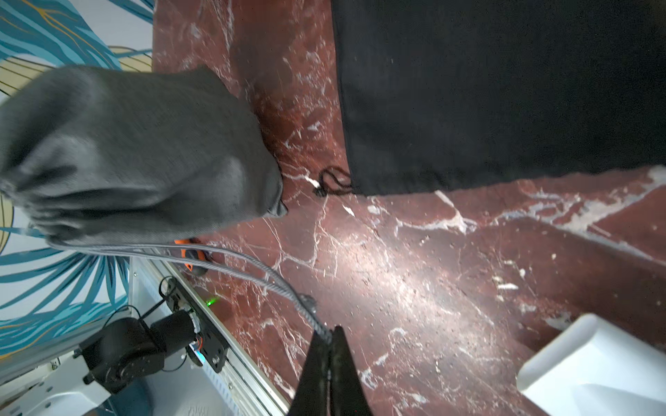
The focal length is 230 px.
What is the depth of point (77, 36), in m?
0.397
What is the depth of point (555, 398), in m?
0.140
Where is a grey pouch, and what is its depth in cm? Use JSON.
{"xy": [135, 158], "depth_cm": 15.6}
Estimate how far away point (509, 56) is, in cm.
15.3
